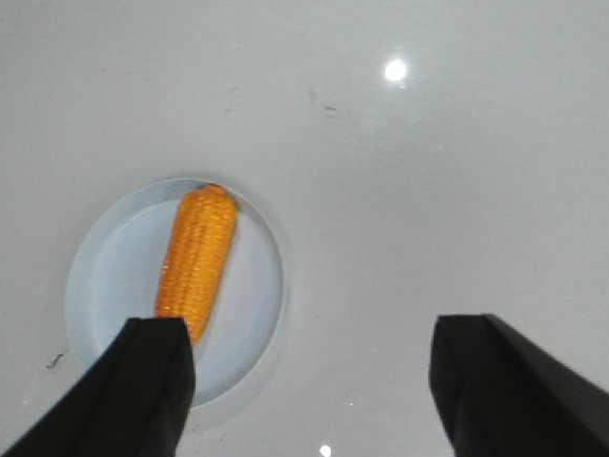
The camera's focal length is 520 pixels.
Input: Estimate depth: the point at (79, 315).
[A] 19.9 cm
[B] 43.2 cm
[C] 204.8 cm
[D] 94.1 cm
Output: B
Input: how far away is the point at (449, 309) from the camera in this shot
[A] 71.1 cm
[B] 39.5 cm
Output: B
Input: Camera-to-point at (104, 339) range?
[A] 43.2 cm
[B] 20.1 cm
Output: A
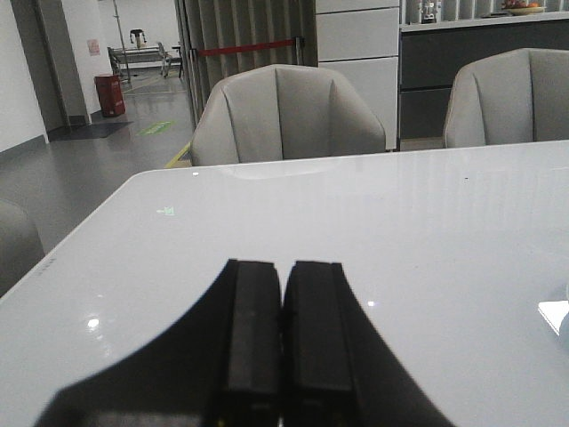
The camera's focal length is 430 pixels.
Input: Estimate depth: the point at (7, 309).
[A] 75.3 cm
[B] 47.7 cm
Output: B
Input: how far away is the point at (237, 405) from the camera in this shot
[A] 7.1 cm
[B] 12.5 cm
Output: A
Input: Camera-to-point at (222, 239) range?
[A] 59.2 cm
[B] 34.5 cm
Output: A
